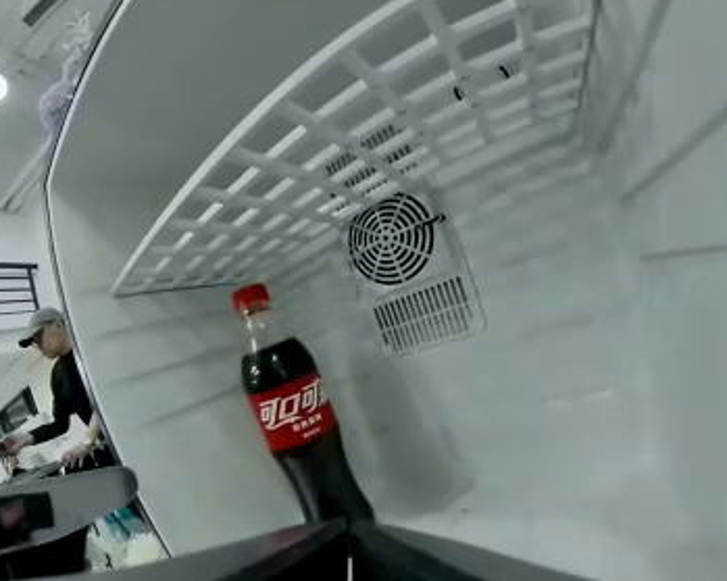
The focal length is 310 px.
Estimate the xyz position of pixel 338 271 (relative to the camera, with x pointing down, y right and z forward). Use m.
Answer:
(-0.019, -0.025, 0.321)

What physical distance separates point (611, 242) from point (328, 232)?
240 mm

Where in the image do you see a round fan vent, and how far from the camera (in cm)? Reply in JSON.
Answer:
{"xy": [390, 238], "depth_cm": 27.5}

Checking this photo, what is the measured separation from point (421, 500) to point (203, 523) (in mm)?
225

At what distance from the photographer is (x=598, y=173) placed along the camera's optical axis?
0.663 ft

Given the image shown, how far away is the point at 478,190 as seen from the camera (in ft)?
0.825

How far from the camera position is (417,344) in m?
0.285

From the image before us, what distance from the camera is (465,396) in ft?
0.869

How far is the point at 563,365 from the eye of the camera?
22.3 centimetres

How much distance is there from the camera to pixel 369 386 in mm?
312

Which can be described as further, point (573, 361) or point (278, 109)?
point (573, 361)

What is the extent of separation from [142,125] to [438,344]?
306 millimetres

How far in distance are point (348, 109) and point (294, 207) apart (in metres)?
0.096

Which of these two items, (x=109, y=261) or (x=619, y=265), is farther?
(x=109, y=261)

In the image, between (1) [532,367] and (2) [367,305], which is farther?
(2) [367,305]

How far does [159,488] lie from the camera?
19.7cm

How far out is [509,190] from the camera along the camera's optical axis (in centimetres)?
23.9

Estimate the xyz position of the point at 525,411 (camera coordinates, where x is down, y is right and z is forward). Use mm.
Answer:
(98, 141, 238)
